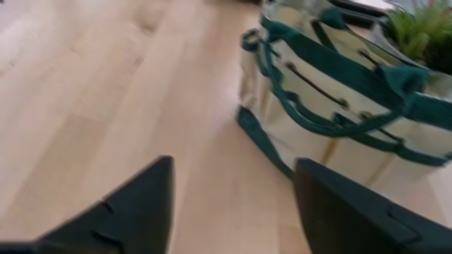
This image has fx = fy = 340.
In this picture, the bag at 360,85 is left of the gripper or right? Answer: Relative to the gripper, the bag at 360,85 is on the right.
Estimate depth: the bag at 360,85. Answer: Along the camera's viewing axis, the bag at 360,85 is 25.6 centimetres out.
